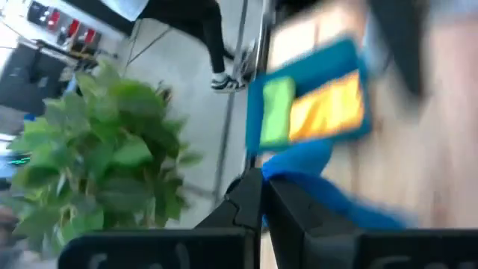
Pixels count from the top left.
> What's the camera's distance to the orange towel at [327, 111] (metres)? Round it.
0.45m
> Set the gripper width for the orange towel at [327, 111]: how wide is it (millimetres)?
139mm
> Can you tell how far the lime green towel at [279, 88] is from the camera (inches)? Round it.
21in
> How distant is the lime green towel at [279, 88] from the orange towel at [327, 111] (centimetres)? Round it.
13cm
